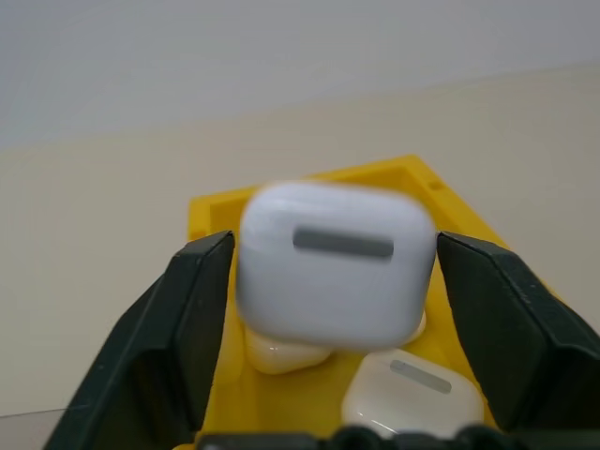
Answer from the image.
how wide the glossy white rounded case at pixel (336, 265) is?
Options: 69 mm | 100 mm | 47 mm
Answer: 47 mm
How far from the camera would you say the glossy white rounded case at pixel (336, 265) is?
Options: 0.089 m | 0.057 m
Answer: 0.089 m
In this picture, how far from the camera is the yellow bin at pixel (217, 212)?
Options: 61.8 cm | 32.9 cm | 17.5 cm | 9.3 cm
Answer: 17.5 cm
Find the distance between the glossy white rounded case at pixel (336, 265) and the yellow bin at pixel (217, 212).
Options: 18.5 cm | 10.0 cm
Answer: 10.0 cm
